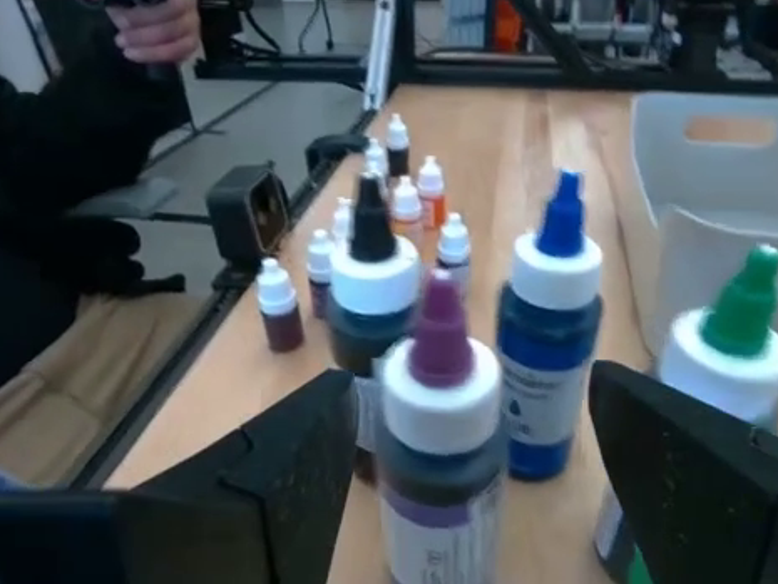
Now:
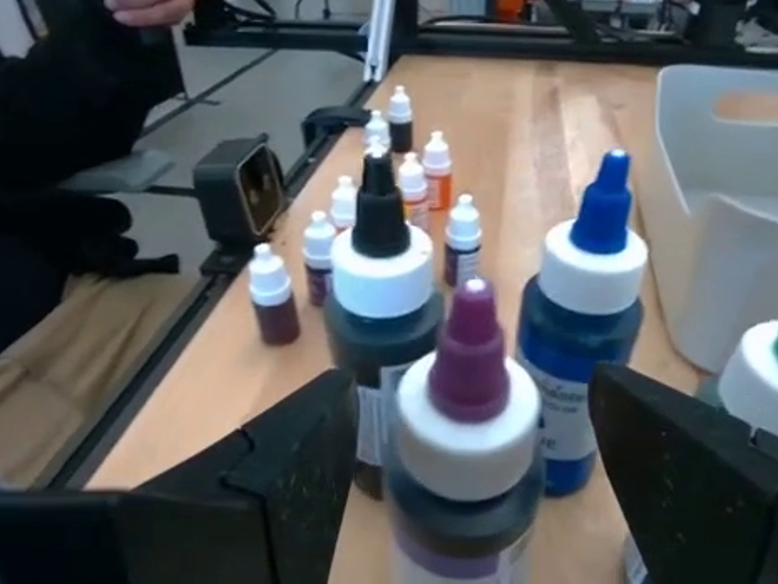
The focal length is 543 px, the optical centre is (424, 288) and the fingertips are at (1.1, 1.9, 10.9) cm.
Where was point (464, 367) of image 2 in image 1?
[435, 340]
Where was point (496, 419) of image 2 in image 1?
[461, 384]
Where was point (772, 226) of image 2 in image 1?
[721, 234]
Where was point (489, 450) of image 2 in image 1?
[455, 409]
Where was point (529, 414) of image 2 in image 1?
[491, 383]
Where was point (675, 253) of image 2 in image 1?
[647, 262]
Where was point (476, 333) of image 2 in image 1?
[444, 313]
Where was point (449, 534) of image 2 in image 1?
[425, 482]
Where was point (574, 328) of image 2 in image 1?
[542, 323]
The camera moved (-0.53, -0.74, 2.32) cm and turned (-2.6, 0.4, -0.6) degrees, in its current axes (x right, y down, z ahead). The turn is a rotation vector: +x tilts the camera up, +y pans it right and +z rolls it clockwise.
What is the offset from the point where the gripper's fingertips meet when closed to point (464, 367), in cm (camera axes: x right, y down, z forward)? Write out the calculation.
In image 1: (435, 340)
Lens distortion: small
Corrected for the turn = (435, 340) rotated by (2.6, -0.4, 0.6) degrees = (431, 315)
Disparity in y = 315 - 367 = -52 px
Pixels from centre = 315 - 288 = 27 px
Depth = (focal length * move down - pixels from centre * move ahead) / disparity = (543 * (-0.74) - 27 * 2.32) / (-52) = (-401.82 - 62.64) / (-52) = -464.46 / (-52) = 8.9 cm
Right of the camera = (x - centre x) * depth / focal length = (464 - 424) * 8.9 / 543 = 0.7 cm
Down from the camera = (y - centre y) * depth / focal length = (367 - 288) * 8.9 / 543 = 1.3 cm
From the fingertips = (right, down, depth) - fingertips = (0.7, 1.3, 8.9) - (1.1, 1.9, 10.9) = (-0.4, -0.6, -2.0) cm
Would the fingertips close on that exact spot? maybe
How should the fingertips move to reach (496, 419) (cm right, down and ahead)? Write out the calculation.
In image 1: (461, 384)
Lens distortion: small
Corrected for the turn = (461, 384) rotated by (2.6, -0.4, 0.6) degrees = (456, 359)
Disparity in y = 359 - 419 = -60 px
Pixels from centre = 359 - 288 = 71 px
Depth = (focal length * move down - pixels from centre * move ahead) / disparity = (543 * (-0.74) - 71 * 2.32) / (-60) = (-401.82 - 164.72) / (-60) = -566.54 / (-60) = 9.4 cm
Right of the camera = (x - centre x) * depth / focal length = (496 - 424) * 9.4 / 543 = 1.2 cm
Down from the camera = (y - centre y) * depth / focal length = (419 - 288) * 9.4 / 543 = 2.3 cm
From the fingertips = (right, down, depth) - fingertips = (1.2, 2.3, 9.4) - (1.1, 1.9, 10.9) = (0.1, 0.4, -1.5) cm
Would the fingertips close on that exact spot? yes
